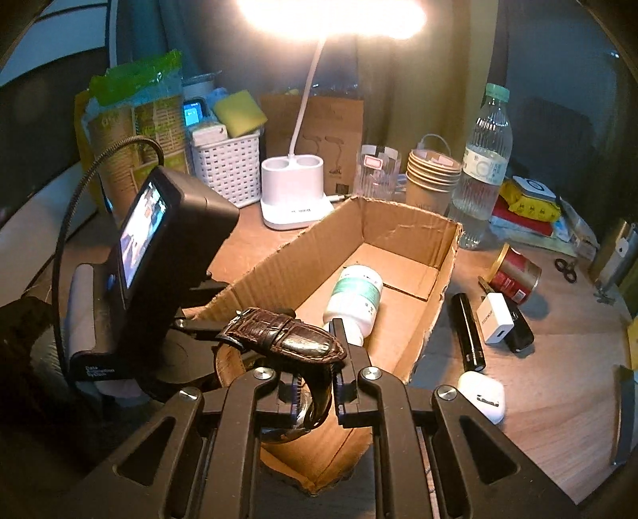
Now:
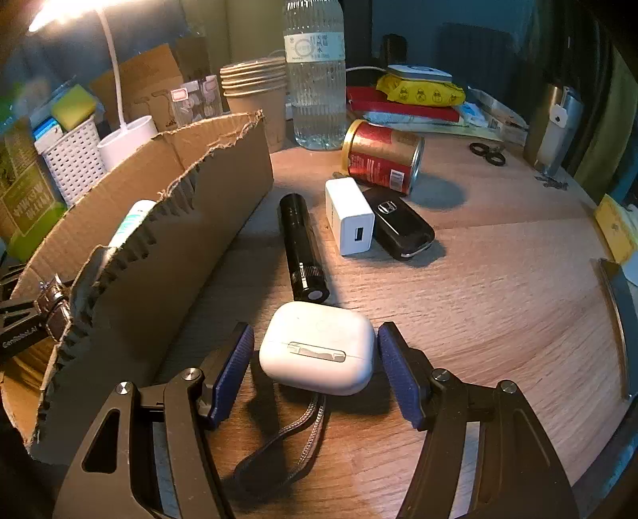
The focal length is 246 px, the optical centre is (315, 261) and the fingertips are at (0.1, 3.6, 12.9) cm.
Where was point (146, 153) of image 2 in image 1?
[346, 212]
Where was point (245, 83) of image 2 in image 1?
[432, 180]
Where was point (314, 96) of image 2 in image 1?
[474, 206]
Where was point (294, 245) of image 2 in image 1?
[470, 334]
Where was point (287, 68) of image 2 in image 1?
[462, 177]
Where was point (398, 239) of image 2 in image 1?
[518, 341]
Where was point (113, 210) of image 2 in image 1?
[314, 254]
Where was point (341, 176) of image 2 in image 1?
[484, 282]
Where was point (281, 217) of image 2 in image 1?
[452, 307]
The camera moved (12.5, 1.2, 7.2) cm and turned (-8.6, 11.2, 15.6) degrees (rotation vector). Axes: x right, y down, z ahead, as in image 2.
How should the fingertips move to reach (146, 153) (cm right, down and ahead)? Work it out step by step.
Match in image 1: (346, 212)
Lens distortion: too large to triangulate
Estimated depth ≈ 17.9 cm
Right of the camera ≈ -16.3 cm
Down from the camera ≈ -10.3 cm
From the fingertips = (right, down, depth) - fingertips = (-16.3, -10.3, 17.9) - (0.1, 3.6, 12.9) = (-16.4, -13.9, 5.0) cm
Between the fingers? no
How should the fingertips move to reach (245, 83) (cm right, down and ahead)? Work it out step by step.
Match in image 1: (432, 180)
Lens distortion: too large to triangulate
Estimated depth ≈ 18.9 cm
Right of the camera ≈ -7.0 cm
Down from the camera ≈ -17.6 cm
From the fingertips = (right, down, depth) - fingertips = (-7.0, -17.6, 18.9) - (0.1, 3.6, 12.9) = (-7.1, -21.2, 6.0) cm
Between the fingers? no
